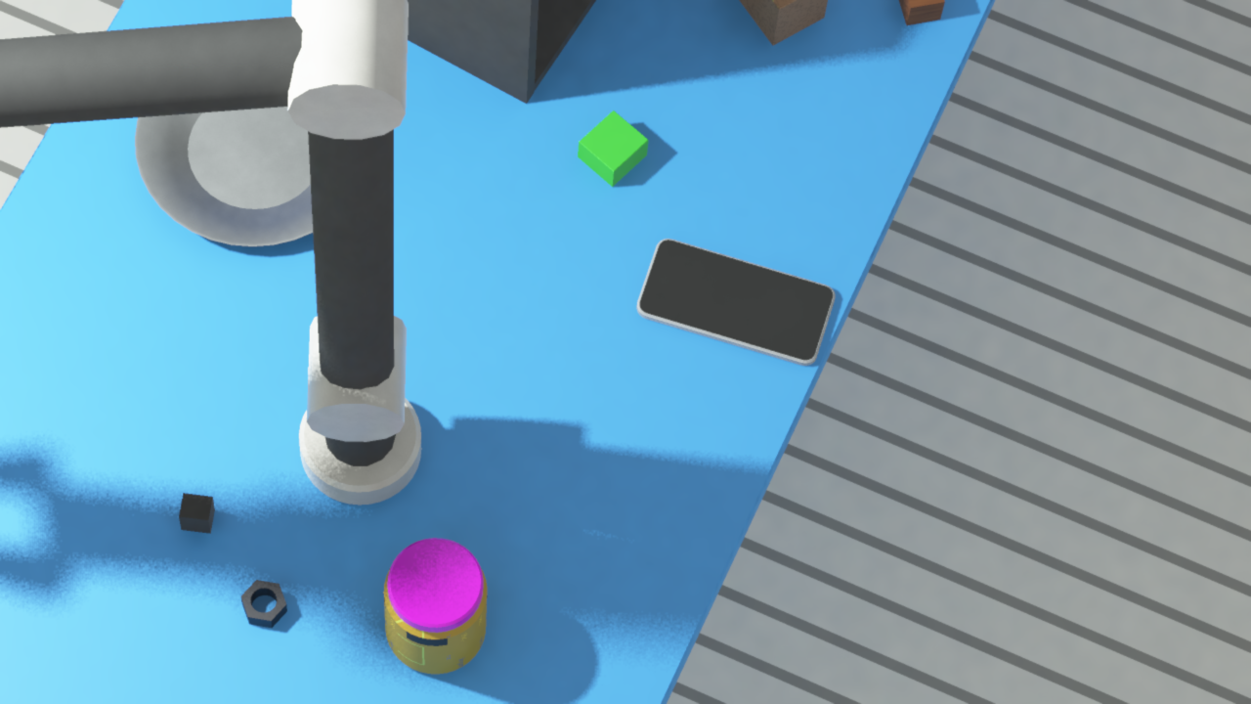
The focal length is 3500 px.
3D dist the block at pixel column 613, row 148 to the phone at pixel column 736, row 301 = 0.6 feet
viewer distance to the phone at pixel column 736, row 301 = 9.6 feet
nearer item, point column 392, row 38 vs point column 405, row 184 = point column 392, row 38
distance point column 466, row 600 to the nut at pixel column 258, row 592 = 0.6 feet
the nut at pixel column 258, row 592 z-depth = 9.2 feet
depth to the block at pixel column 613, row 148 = 9.7 feet
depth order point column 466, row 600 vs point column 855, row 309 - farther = point column 855, row 309
